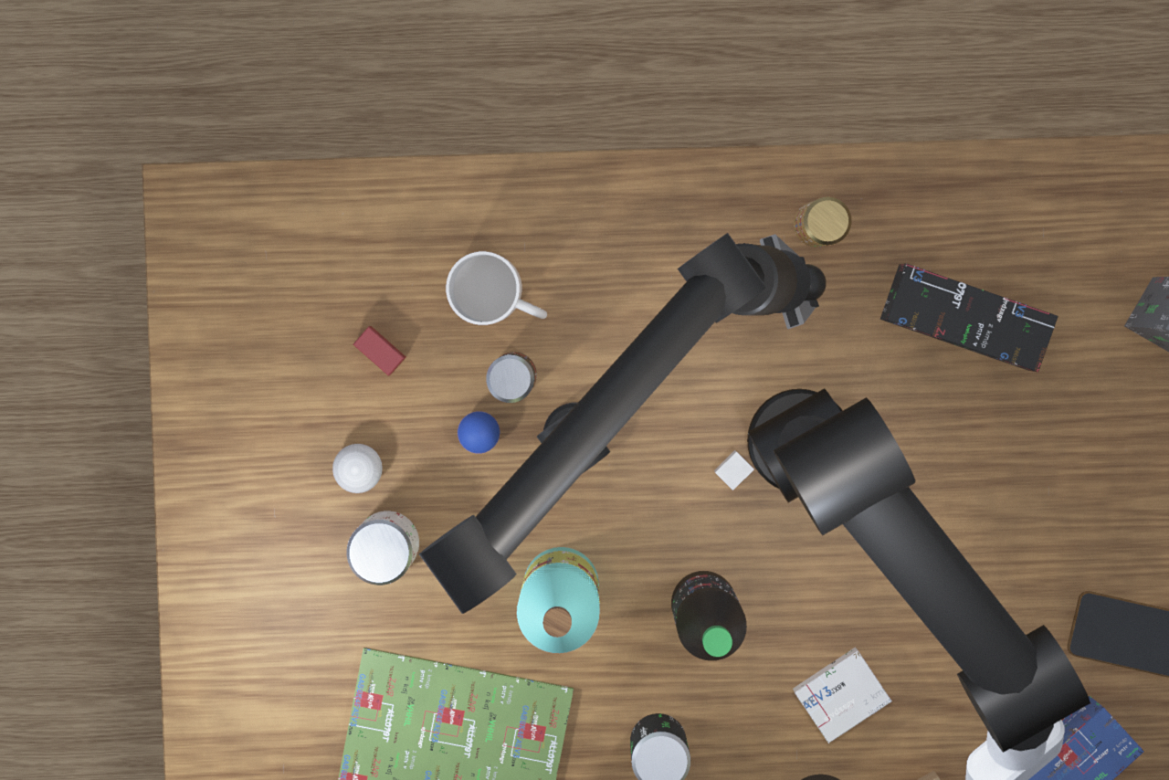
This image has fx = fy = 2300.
[INFO] the can near (823, 222) depth estimate: 8.3 feet.
[INFO] est. distance the bottle near (708, 616) to the block near (733, 469): 0.8 feet.
[INFO] the surface at (1045, 337) observed depth: 8.6 feet.
